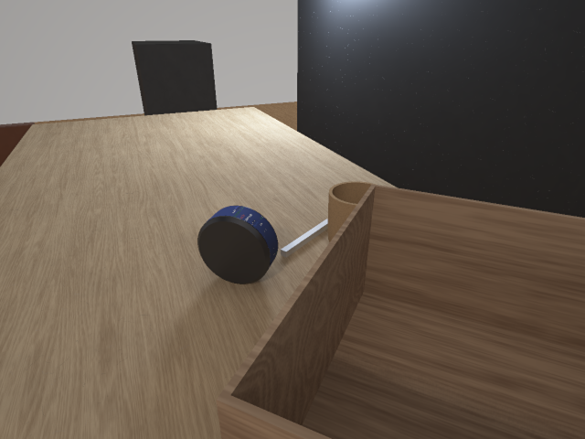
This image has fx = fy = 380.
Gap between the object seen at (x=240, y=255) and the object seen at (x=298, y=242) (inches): 1.5
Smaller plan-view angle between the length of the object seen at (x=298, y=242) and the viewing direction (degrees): 38
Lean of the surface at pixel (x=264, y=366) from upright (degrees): 0
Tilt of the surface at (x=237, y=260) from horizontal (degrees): 90
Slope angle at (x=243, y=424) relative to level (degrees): 90
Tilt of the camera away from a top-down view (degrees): 63
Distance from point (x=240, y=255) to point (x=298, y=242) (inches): 4.3
